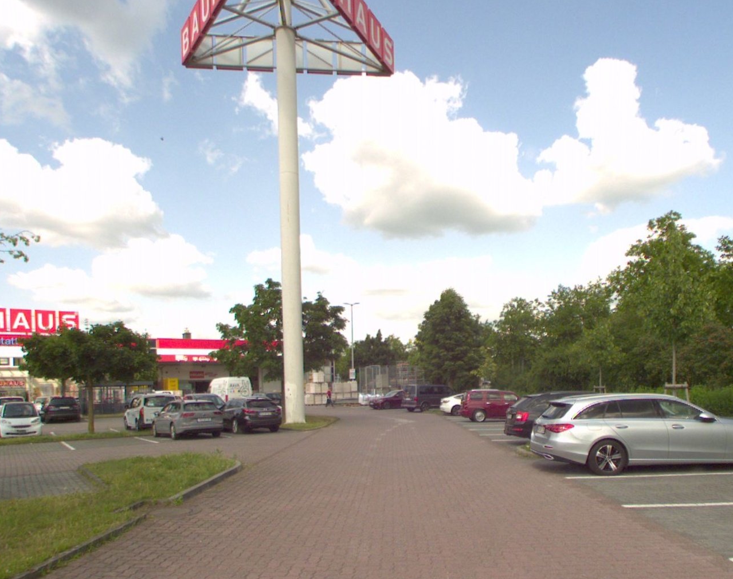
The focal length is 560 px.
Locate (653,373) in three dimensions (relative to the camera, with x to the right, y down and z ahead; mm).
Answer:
(12976, 3696, 24036)

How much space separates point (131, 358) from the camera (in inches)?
904

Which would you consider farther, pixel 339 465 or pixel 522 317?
pixel 522 317

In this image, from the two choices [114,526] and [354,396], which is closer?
[114,526]

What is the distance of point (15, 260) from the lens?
6115 millimetres

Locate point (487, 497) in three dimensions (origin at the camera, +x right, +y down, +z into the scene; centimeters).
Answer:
(175, 294, 753)

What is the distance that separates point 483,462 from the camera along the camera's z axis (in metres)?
11.4

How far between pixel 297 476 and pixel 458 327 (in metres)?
38.2

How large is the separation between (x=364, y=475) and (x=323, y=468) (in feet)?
4.75

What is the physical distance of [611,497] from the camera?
7276 mm

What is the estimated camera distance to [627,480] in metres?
8.68

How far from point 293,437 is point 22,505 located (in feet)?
39.4

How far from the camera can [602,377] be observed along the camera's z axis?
27802 millimetres

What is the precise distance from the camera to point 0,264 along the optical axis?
20.2ft

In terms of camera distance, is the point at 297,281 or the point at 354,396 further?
the point at 354,396

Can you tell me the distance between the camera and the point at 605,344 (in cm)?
2536

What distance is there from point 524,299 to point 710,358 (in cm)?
4937

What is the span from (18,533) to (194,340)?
3080 inches

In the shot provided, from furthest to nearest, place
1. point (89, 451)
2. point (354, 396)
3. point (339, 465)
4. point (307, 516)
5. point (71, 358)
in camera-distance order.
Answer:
1. point (354, 396)
2. point (71, 358)
3. point (89, 451)
4. point (339, 465)
5. point (307, 516)

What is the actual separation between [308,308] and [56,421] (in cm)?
2112

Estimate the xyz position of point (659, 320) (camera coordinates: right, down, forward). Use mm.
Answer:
(7102, 734, 13025)

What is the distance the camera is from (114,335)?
2363 cm

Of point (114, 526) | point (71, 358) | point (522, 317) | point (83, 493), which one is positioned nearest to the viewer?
point (114, 526)
